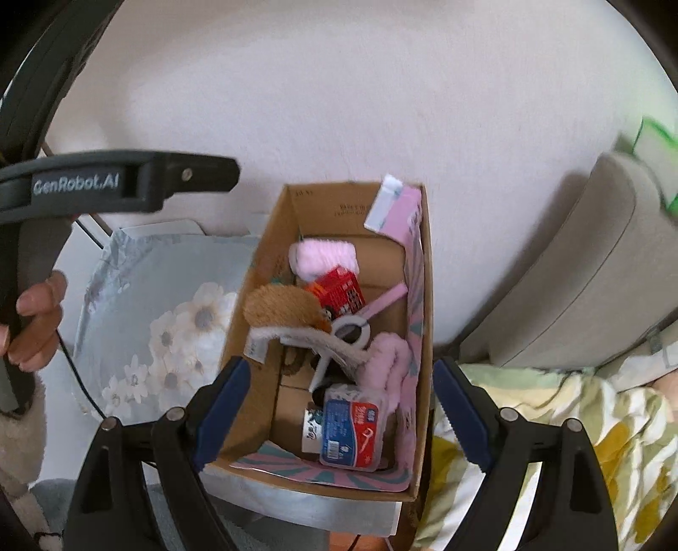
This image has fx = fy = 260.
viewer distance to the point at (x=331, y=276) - 28.9cm
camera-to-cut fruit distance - not in this picture
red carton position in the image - (x=341, y=293)
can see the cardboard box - yes
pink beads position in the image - not found
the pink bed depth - not in view
